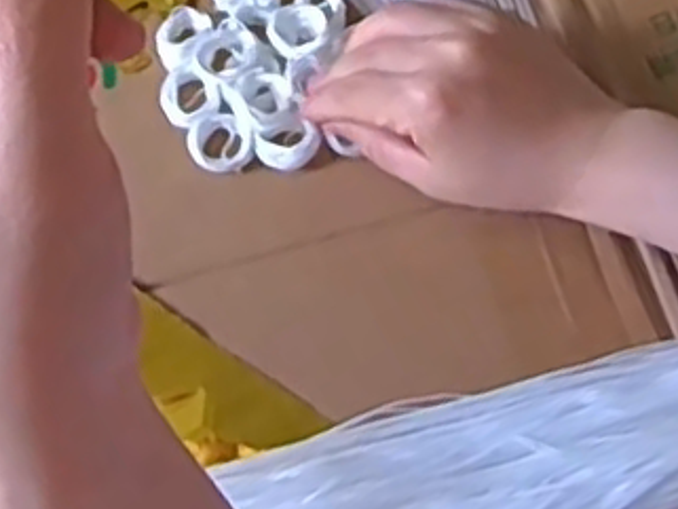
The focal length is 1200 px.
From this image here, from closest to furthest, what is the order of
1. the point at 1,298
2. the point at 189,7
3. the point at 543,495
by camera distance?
the point at 1,298, the point at 543,495, the point at 189,7

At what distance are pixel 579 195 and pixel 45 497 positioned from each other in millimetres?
266

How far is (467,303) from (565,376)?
5.0 centimetres

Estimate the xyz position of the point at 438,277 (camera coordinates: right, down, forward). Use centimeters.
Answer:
(4.0, 0.9, 47.6)

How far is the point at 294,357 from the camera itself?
466 mm

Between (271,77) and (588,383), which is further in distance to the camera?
(271,77)

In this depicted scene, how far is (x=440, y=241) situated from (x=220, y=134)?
103mm

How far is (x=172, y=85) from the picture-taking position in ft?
1.684

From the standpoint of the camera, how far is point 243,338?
468 mm

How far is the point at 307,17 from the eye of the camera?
514mm

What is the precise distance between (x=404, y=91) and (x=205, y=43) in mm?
114

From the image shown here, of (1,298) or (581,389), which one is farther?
(581,389)

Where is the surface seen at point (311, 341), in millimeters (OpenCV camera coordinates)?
(-10, 34, 469)

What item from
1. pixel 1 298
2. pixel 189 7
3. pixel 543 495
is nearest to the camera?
pixel 1 298

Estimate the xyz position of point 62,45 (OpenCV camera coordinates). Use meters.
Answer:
(-0.049, -0.037, 0.215)

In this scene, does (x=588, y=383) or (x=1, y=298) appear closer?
(x=1, y=298)

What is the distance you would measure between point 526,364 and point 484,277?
0.038 meters

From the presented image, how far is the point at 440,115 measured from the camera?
43.2 centimetres

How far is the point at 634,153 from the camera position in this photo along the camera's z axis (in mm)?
439

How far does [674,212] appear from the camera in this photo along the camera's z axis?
0.434 m

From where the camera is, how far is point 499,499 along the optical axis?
424mm

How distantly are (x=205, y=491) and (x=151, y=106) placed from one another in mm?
264

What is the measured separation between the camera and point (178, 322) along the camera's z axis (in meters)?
0.472
